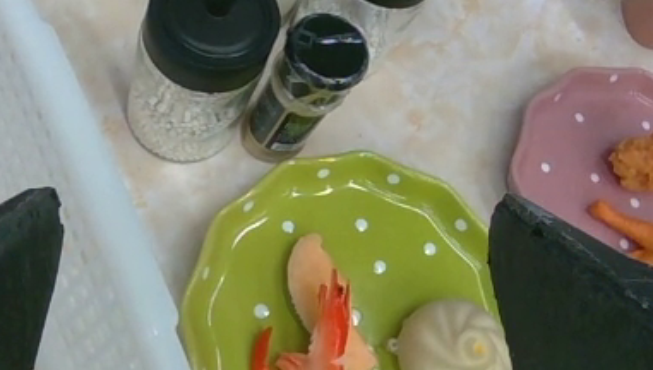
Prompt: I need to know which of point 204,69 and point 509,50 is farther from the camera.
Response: point 509,50

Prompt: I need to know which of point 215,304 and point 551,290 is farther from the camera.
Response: point 215,304

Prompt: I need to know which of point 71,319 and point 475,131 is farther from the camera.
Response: point 475,131

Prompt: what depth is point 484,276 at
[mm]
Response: 438 mm

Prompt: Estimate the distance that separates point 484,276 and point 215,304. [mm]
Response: 157 mm

